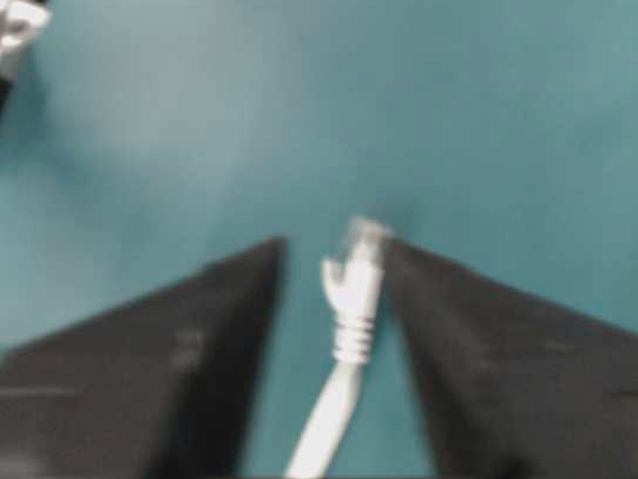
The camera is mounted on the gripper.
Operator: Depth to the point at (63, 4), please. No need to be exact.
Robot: I'd say 245 mm.
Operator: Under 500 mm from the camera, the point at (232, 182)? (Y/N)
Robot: Y
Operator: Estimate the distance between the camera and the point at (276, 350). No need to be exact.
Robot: That's 224 mm.
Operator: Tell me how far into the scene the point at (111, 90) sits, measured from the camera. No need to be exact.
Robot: Depth: 240 mm.
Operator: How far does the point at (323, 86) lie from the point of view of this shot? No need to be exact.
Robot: Close to 235 mm.
